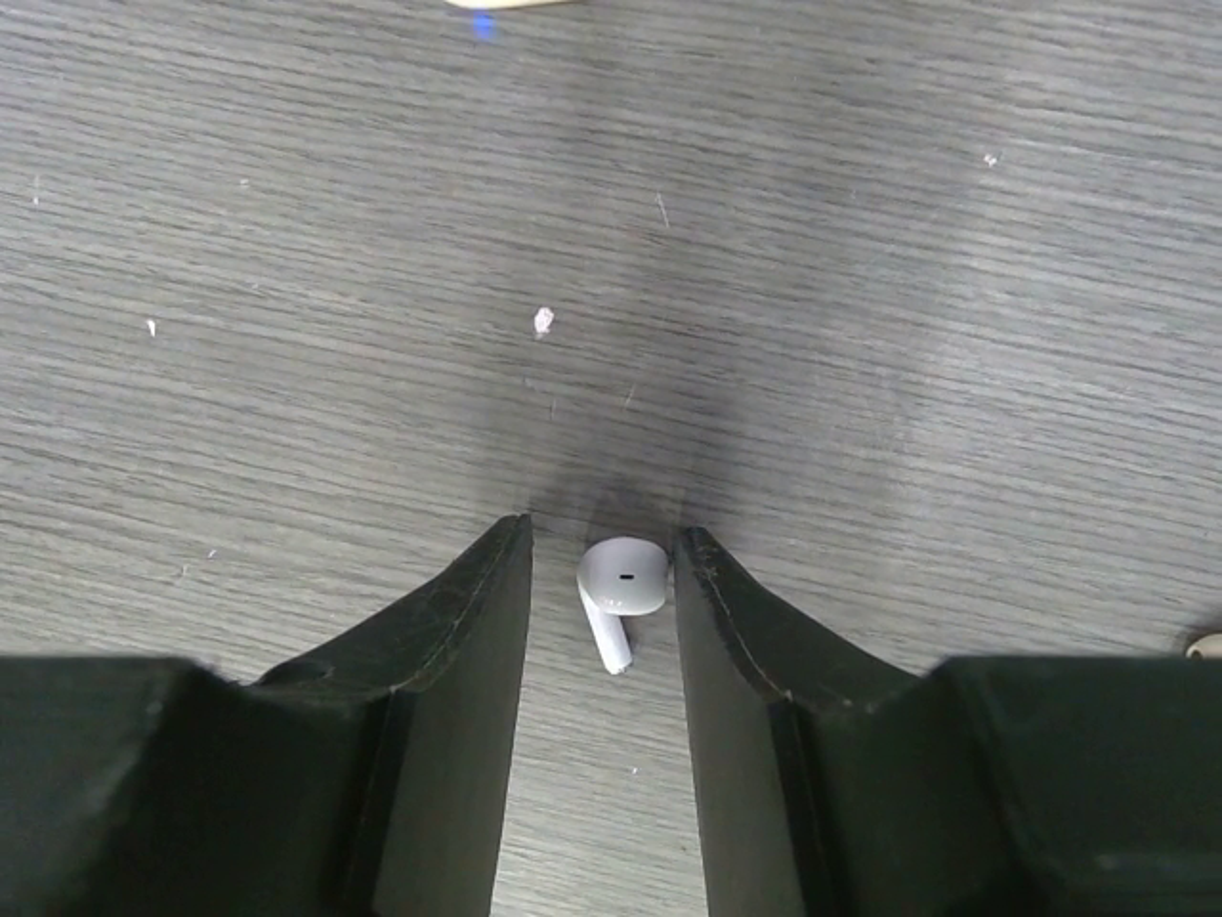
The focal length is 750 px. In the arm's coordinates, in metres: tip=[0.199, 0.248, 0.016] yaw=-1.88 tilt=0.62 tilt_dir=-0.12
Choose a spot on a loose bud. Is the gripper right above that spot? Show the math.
Loose bud: at (621, 575)
Spot straight below the gripper: (599, 547)
Gap right in the image: about 0.005 m
Gap up in the image: about -0.004 m
Image right, in the arm's axes = (cos(yaw), sin(yaw)) = (cos(-1.88), sin(-1.88)) = (-0.304, -0.953)
Image up, in the arm's axes = (-sin(yaw), cos(yaw)) = (0.953, -0.304)
Move = gap right * image right + gap up * image up = 0.005 * (-0.304, -0.953) + (-0.004) * (0.953, -0.304) = (-0.005, -0.004) m
Goal = tip + move = (0.199, 0.248) + (-0.005, -0.004) = (0.194, 0.244) m
Length of the move = sqrt((-0.005)^2 + (-0.004)^2) = 0.006 m
Lined up (within 0.02 m)? 0.006 < 0.02, so yes
